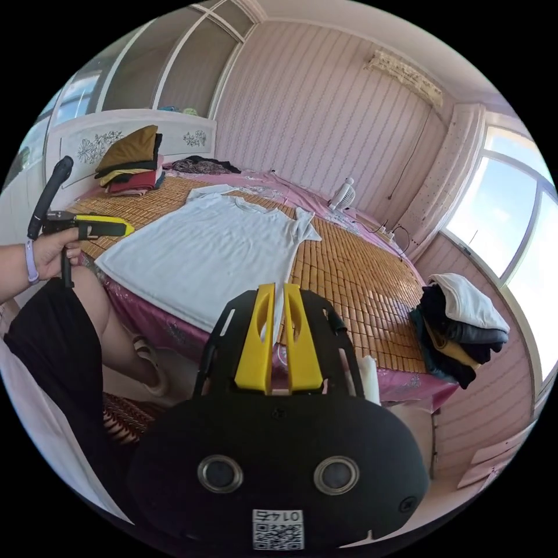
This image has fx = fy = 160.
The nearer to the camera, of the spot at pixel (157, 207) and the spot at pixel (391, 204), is the spot at pixel (157, 207).
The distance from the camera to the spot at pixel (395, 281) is 0.838 m.
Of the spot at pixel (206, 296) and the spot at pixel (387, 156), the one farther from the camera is the spot at pixel (387, 156).
